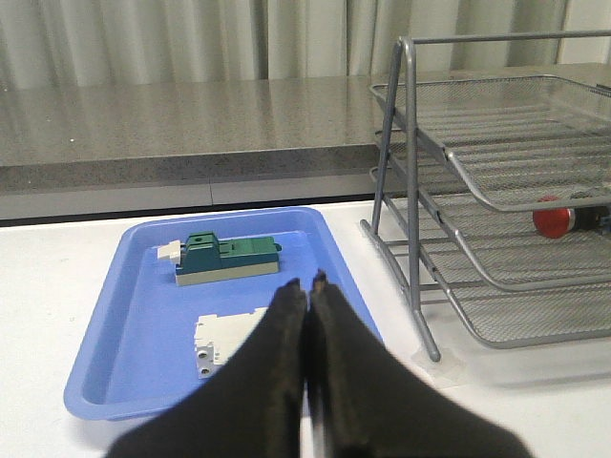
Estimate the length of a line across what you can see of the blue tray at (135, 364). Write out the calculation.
Real span ≈ 27.6 cm
Edge pixels: (83, 340), (340, 253)
Span in pixels = √((340 − 83)² + (340 − 253)²) = 271 px
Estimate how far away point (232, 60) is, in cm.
121.6
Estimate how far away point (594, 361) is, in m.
0.413
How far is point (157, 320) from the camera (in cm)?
48.7
